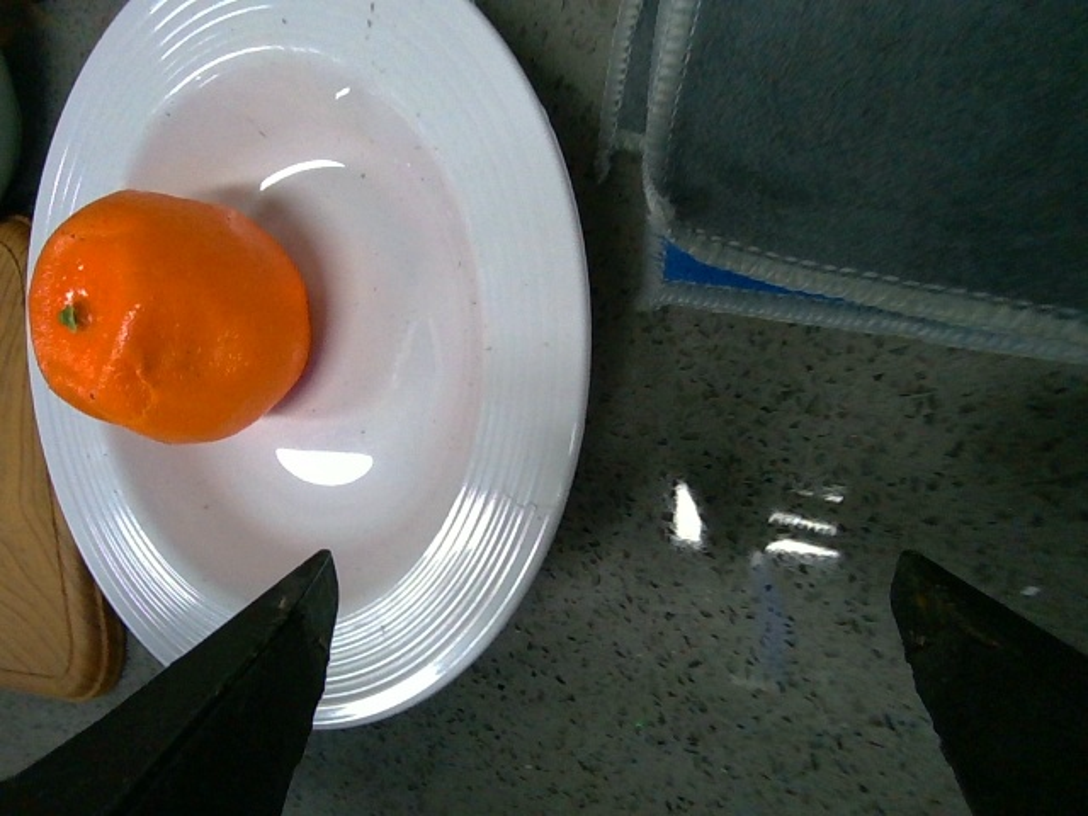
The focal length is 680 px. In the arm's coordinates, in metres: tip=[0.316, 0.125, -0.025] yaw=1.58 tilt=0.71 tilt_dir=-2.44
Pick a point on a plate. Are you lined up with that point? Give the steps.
Plate: at (379, 135)
Spot straight below the gripper: (723, 509)
Gap right in the image: about -0.086 m
Gap up in the image: about 0.098 m
Image right, in the arm's axes = (cos(yaw), sin(yaw)) = (cos(1.58), sin(1.58)) = (-0.009, 1.000)
Image up, in the arm's axes = (-sin(yaw), cos(yaw)) = (-1.000, -0.009)
Move = gap right * image right + gap up * image up = -0.086 * (-0.009, 1.000) + 0.098 * (-1.000, -0.009) = (-0.097, -0.087) m
Goal = tip + move = (0.316, 0.125) + (-0.097, -0.087) = (0.219, 0.038) m
Distance to move = sqrt((-0.097)^2 + (-0.087)^2) = 0.130 m
Lined up (within 0.02 m)? 0.130 >= 0.02, so no
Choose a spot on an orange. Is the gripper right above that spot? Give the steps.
Orange: at (167, 306)
Spot straight below the gripper: (723, 509)
Gap right in the image: about -0.125 m
Gap up in the image: about 0.049 m
Image right, in the arm's axes = (cos(yaw), sin(yaw)) = (cos(1.58), sin(1.58)) = (-0.009, 1.000)
Image up, in the arm's axes = (-sin(yaw), cos(yaw)) = (-1.000, -0.009)
Move = gap right * image right + gap up * image up = -0.125 * (-0.009, 1.000) + 0.049 * (-1.000, -0.009) = (-0.048, -0.125) m
Goal = tip + move = (0.316, 0.125) + (-0.048, -0.125) = (0.268, 0.000) m
Distance to move = sqrt((-0.048)^2 + (-0.125)^2) = 0.134 m
Lined up (within 0.02 m)? 0.134 >= 0.02, so no
